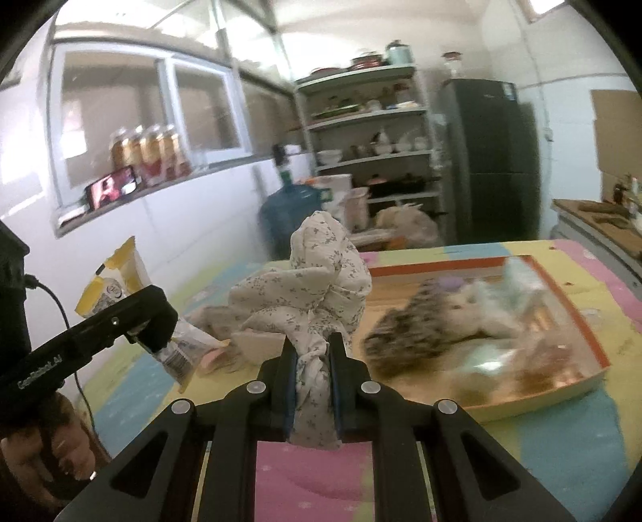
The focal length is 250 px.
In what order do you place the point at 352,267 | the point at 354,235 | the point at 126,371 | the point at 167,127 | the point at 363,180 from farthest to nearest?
the point at 363,180 > the point at 354,235 > the point at 167,127 > the point at 126,371 > the point at 352,267

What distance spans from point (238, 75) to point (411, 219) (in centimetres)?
127.5

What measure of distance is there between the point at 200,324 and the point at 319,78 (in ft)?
6.604

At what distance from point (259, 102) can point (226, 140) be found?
0.635 m

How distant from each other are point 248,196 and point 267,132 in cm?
79.4

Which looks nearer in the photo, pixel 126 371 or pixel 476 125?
pixel 126 371

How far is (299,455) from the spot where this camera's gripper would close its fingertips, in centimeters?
11.9

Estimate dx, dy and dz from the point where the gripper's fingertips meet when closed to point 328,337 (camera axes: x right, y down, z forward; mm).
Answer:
(4, -9, -22)

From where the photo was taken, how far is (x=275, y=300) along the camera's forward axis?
0.110 meters

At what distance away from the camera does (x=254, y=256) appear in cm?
99.2

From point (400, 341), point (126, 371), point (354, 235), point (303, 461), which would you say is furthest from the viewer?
point (354, 235)

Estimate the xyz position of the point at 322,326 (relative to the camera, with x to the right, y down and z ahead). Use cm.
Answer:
(0.3, 2.4, 11.1)

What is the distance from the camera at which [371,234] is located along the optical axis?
1.052 meters

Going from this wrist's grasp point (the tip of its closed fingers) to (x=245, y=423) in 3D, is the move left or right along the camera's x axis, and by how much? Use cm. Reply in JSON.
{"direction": "left", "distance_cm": 2.1}

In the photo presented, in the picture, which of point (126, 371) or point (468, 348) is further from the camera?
point (126, 371)

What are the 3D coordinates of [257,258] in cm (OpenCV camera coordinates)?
(-24.5, -6.4, 100.5)

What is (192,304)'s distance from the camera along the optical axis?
1.543ft

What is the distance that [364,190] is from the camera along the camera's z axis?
1476mm

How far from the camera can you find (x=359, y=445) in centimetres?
16.1

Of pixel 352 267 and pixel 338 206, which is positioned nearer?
pixel 352 267

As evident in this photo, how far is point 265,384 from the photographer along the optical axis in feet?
0.258

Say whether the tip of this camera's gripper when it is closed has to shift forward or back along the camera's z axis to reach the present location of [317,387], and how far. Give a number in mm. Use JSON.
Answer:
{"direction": "back", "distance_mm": 39}

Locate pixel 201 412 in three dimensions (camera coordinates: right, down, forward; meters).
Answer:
(-0.036, 0.044, 0.064)

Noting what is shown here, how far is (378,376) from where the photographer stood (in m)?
0.218

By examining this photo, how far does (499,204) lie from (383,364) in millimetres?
1924

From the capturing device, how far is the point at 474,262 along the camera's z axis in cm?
29.9

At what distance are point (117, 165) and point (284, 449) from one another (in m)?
0.649
